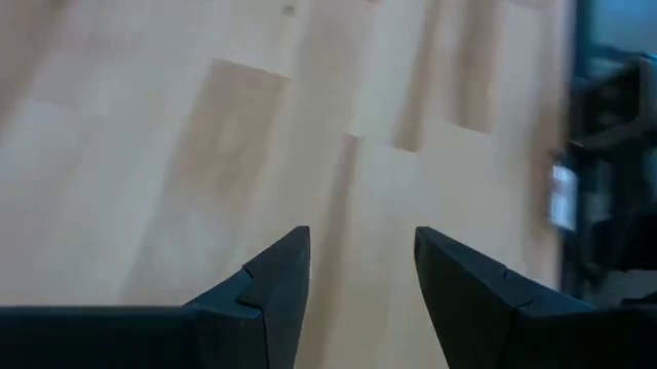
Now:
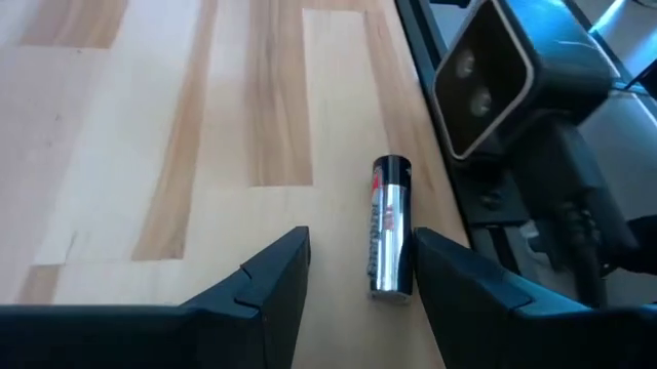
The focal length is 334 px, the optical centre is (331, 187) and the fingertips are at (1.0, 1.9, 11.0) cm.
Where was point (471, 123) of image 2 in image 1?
[594, 127]
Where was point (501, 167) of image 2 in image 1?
[599, 157]
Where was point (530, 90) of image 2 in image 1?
[638, 125]
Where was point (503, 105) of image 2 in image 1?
[619, 126]
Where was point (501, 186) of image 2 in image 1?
[592, 166]
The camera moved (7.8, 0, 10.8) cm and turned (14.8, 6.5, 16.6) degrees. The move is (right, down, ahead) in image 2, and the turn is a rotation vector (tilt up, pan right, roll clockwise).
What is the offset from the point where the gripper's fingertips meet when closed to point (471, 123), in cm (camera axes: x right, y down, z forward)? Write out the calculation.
In image 1: (594, 127)
Lens distortion: too large to triangulate
Depth by eye ≈ 11.4 cm
Right of the camera = (x - centre x) × depth / focal length = (471 - 331) × 11.4 / 334 = 4.8 cm
Down from the camera = (y - centre y) × depth / focal length = (123 - 187) × 11.4 / 334 = -2.2 cm
From the fingertips = (right, down, depth) - fingertips = (4.8, -2.2, 11.4) - (1.0, 1.9, 11.0) = (3.8, -4.1, 0.4) cm
Between the fingers? no
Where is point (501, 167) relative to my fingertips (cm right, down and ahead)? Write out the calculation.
In image 1: (599, 157)
Lens distortion: small, but the shift is too small to rely on once the turn is undone
Depth by eye ≈ 11.2 cm
Right of the camera = (x - centre x) × depth / focal length = (501 - 331) × 11.2 / 334 = 5.7 cm
Down from the camera = (y - centre y) × depth / focal length = (167 - 187) × 11.2 / 334 = -0.7 cm
From the fingertips = (right, down, depth) - fingertips = (5.7, -0.7, 11.2) - (1.0, 1.9, 11.0) = (4.7, -2.6, 0.2) cm
Between the fingers? no
